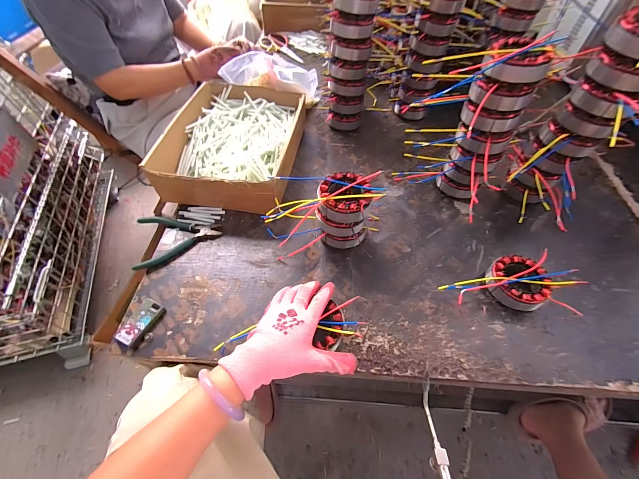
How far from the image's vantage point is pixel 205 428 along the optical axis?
301mm

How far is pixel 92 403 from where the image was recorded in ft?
2.87

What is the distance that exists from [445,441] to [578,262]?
1.807ft

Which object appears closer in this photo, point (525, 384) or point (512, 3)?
point (525, 384)

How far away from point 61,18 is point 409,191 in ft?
2.81

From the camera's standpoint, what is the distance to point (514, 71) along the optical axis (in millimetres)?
407

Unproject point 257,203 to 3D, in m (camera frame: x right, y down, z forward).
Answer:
(-0.112, -0.065, 0.523)

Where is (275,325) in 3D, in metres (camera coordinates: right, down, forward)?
(-0.055, 0.106, 0.358)

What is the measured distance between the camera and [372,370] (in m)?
0.41

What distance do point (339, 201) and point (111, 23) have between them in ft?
2.49

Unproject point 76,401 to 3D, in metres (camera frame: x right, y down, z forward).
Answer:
(-0.729, 0.485, 0.870)

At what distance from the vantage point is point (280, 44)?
3.205ft

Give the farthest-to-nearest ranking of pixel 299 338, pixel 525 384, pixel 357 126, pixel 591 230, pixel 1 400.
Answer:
pixel 1 400, pixel 357 126, pixel 591 230, pixel 525 384, pixel 299 338

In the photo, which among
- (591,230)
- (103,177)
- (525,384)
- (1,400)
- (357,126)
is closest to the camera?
(525,384)

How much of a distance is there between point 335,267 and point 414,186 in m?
0.27

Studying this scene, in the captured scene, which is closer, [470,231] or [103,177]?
[470,231]

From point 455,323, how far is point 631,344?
254 millimetres

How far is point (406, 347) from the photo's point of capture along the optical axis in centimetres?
42.1

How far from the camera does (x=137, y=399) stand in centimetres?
34.6

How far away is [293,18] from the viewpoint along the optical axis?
1032mm

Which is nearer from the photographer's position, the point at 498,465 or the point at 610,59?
the point at 610,59

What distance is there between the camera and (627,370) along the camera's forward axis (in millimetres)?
407

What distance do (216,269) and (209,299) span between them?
0.06 metres
